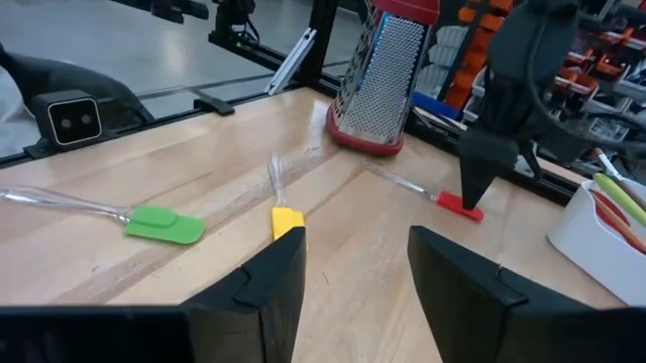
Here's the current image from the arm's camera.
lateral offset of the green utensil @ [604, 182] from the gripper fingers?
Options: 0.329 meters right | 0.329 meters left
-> 0.329 meters right
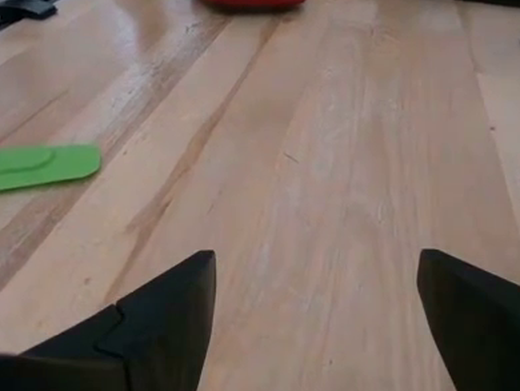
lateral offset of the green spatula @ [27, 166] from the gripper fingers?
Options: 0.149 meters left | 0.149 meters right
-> 0.149 meters left
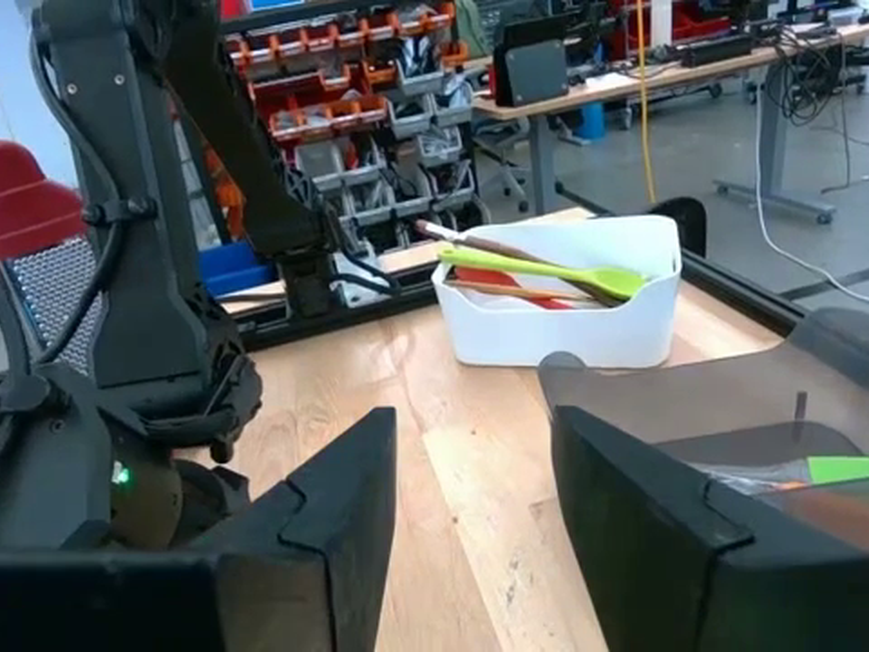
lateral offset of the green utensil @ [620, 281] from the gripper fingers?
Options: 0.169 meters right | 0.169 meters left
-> 0.169 meters right
